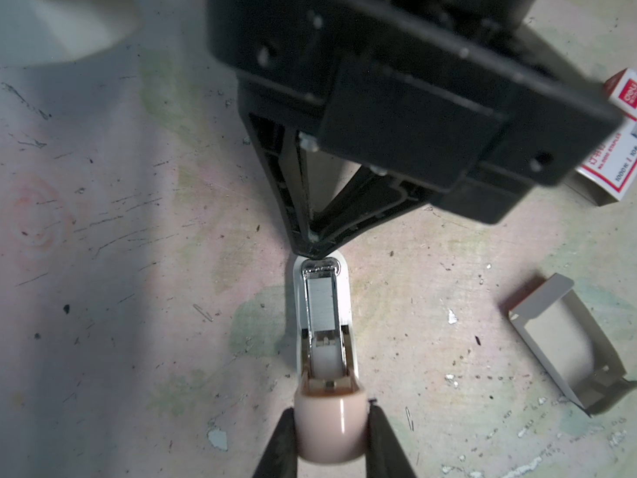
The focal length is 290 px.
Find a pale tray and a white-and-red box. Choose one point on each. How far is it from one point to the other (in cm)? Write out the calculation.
Pale tray: at (566, 340), depth: about 15.5 cm
White-and-red box: at (629, 141), depth: about 13.9 cm
Difference across the image: about 9.4 cm
Depth difference = 15.5 - 13.9 = 1.6 cm
Total distance = sqrt(difference across the image^2 + depth difference^2) = sqrt(9.4^2 + 1.6^2) = 9.5 cm
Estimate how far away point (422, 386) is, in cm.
15.7
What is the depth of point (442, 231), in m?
0.15
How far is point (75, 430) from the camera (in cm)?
15.6
